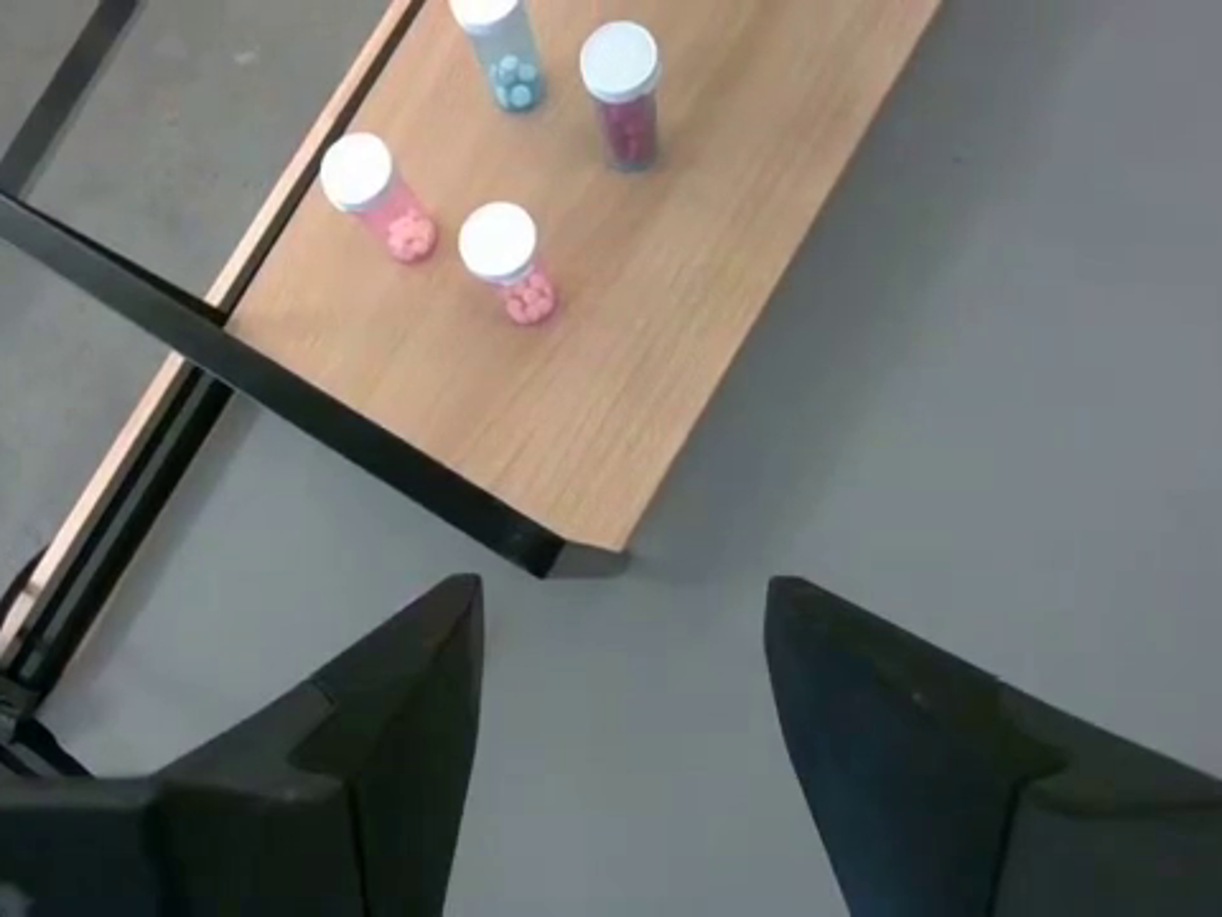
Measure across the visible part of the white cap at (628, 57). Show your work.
True span ≈ 2.7 cm
Edge pixels: (581, 74), (658, 48)
Span in the image = √((658 − 581)² + (74 − 48)²) = 81 px
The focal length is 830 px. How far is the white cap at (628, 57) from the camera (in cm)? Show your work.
Distance from the camera = focal length × true span ÷ span in the image = 830 × 2.7 ÷ 81 = 27.7 cm
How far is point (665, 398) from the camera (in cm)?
32.3
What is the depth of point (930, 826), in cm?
6.8
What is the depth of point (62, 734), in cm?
38.1
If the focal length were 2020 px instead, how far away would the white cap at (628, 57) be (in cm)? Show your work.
Distance from the camera = focal length × true span ÷ span in the image = 2020 × 2.7 ÷ 81 = 67.3 cm
